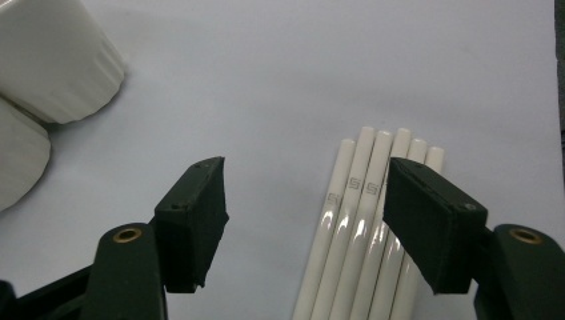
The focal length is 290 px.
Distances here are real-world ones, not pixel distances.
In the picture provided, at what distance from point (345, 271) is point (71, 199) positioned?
14.3cm

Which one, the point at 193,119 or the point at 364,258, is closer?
the point at 364,258

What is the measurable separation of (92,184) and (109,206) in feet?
0.059

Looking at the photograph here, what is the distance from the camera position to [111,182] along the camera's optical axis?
153 millimetres

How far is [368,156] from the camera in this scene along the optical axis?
0.138m

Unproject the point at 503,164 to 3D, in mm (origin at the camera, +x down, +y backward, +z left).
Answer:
(2, -133, -103)

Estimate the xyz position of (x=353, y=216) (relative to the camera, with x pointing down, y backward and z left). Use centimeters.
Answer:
(2.5, -12.6, -3.1)

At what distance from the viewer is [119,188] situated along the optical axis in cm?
15.1

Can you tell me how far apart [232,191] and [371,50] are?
0.117 meters

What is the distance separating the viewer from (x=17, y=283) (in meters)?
0.135

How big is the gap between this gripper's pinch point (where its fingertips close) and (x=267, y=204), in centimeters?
3.4

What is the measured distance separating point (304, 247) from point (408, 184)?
0.201ft

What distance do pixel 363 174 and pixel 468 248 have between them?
0.070 meters

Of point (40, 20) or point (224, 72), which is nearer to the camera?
point (40, 20)

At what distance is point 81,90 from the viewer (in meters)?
0.156

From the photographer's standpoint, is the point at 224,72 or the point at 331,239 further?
the point at 224,72

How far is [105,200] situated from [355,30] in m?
0.175

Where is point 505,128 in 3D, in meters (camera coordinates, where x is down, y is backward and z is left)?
(-0.015, -0.141, -0.110)

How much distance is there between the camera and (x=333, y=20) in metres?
0.188

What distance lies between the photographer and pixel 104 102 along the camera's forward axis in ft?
0.560

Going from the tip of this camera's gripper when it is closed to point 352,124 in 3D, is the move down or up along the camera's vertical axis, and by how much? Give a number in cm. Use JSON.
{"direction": "up", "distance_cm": 2.5}

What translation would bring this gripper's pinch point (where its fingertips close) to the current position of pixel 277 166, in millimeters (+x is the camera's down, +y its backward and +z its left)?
(-3, -34, 11)

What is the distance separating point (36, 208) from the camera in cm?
15.1

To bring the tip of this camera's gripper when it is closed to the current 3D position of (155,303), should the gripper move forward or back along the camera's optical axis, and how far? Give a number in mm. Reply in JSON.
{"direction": "back", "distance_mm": 65}

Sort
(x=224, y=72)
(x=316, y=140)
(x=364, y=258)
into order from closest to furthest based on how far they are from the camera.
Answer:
(x=364, y=258)
(x=316, y=140)
(x=224, y=72)

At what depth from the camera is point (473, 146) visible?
0.139 metres

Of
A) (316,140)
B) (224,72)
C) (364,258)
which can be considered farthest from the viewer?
(224,72)
